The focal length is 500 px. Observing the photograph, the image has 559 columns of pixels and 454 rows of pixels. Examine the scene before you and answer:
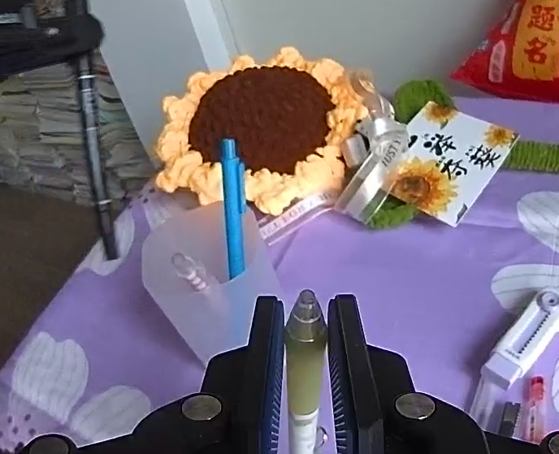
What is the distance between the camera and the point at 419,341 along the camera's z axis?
302 millimetres

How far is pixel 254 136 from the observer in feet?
1.348

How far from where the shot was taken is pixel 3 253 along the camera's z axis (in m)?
1.371

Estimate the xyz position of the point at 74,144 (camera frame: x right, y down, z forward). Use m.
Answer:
(-0.551, -0.212, 1.249)

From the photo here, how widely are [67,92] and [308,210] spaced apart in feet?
3.101

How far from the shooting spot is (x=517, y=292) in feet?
0.998

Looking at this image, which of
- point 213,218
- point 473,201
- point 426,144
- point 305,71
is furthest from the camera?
point 305,71

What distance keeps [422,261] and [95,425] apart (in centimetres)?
25.5

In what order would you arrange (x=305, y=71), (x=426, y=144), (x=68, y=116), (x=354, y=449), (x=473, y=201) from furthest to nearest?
(x=68, y=116)
(x=305, y=71)
(x=426, y=144)
(x=473, y=201)
(x=354, y=449)

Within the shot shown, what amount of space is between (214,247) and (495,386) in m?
0.187

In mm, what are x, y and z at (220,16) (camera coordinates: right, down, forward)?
(-97, -335, 749)

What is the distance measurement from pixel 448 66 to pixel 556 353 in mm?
502

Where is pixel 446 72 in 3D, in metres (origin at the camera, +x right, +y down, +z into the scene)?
(0.239, -0.219, 0.666)

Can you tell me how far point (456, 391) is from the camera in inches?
10.66

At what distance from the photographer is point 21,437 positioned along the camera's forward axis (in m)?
0.313

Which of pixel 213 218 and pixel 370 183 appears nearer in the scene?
pixel 213 218

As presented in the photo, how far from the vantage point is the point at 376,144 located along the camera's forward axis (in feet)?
1.160

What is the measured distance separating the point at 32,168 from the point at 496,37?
141.7 centimetres

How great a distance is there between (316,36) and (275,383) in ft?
2.288

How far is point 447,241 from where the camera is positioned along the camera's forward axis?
35.0 cm

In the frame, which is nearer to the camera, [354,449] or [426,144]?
[354,449]

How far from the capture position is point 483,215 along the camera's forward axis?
0.355 m
